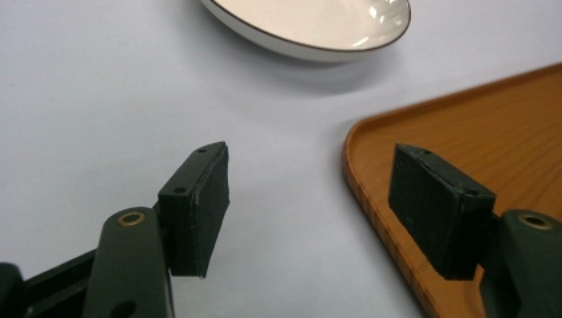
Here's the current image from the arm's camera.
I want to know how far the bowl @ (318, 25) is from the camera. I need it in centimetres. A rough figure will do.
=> About 24 cm from the camera.
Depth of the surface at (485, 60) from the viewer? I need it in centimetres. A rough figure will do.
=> Approximately 29 cm.
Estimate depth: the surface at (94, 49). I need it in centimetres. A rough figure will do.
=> Roughly 17 cm from the viewpoint.
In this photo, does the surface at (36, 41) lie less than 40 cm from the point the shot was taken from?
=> yes
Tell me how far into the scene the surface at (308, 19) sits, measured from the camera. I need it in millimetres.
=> The camera is 241 mm from the surface at (308, 19).
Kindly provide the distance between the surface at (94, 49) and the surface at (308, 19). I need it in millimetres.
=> Approximately 160 mm.
